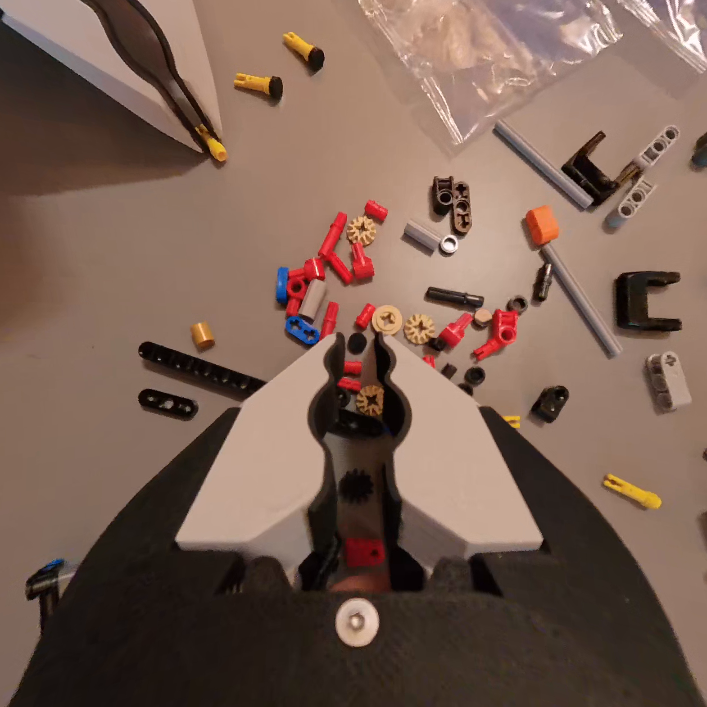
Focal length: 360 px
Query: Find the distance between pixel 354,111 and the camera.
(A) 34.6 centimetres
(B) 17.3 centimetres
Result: B
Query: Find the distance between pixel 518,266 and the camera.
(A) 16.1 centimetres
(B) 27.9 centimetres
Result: A
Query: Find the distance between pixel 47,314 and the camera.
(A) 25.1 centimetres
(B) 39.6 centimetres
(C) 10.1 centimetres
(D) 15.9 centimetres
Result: D
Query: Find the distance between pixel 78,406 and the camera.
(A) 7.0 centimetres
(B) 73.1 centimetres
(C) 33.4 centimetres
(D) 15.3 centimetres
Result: D
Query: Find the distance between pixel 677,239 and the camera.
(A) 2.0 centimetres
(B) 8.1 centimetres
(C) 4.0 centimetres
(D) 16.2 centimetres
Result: D
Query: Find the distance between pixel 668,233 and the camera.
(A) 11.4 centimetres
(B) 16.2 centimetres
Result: B
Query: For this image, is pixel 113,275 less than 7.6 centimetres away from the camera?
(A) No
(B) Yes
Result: A
